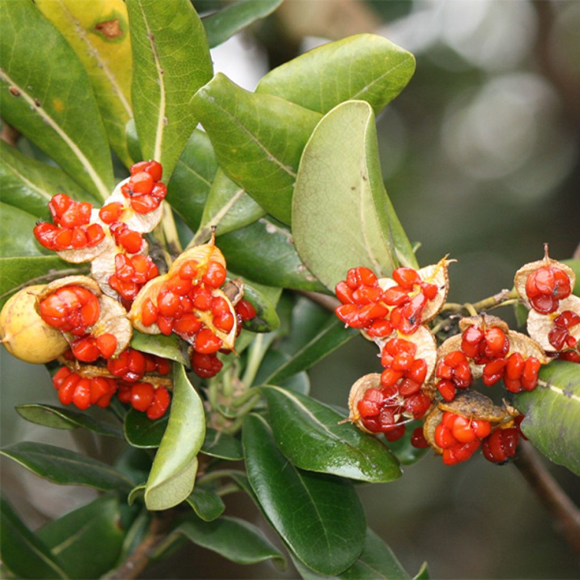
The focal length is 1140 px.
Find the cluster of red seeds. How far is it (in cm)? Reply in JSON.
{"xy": [396, 391], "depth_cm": 24.0}
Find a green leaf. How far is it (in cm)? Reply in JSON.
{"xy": [346, 200], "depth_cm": 24.7}
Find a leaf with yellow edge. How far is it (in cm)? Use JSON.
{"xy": [177, 448], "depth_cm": 21.7}
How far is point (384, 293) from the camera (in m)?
0.242
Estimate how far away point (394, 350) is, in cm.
23.5
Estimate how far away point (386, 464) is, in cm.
23.9
